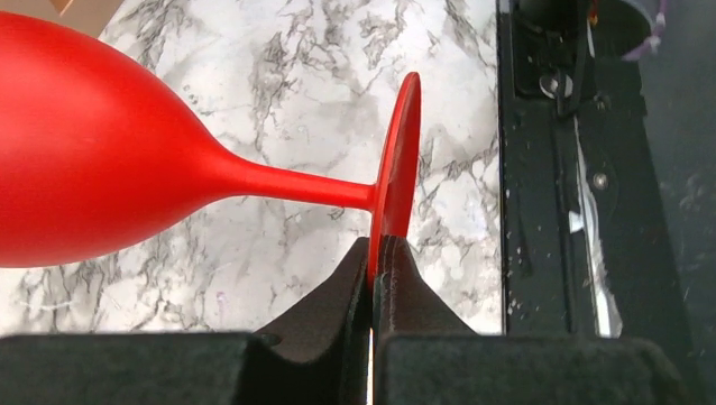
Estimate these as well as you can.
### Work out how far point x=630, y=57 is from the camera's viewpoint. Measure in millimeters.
428 millimeters

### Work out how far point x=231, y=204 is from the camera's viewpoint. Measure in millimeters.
380 millimeters

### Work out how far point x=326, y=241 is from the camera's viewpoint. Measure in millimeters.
360 millimeters

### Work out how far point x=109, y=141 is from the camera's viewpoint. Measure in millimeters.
135 millimeters

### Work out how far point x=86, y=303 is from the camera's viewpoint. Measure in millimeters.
349 millimeters

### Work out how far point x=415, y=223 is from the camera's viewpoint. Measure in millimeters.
364 millimeters

